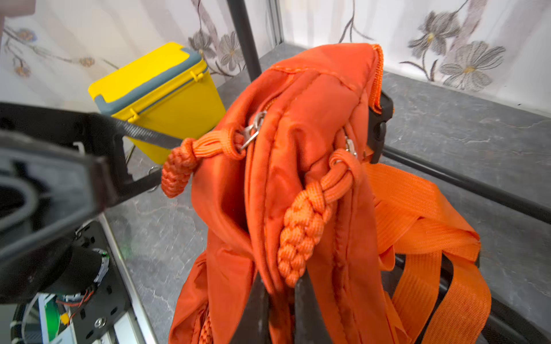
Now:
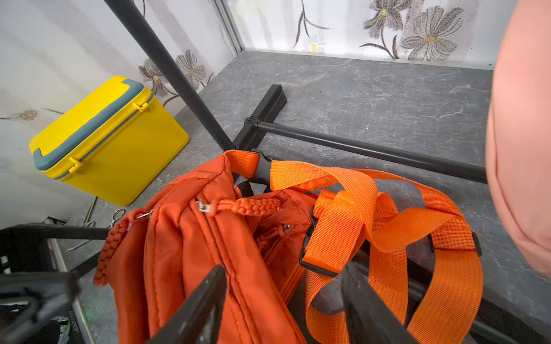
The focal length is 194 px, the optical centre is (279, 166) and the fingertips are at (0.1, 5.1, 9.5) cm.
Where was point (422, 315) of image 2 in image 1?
[444, 310]
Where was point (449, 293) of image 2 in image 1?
[465, 295]
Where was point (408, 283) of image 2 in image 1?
[440, 278]
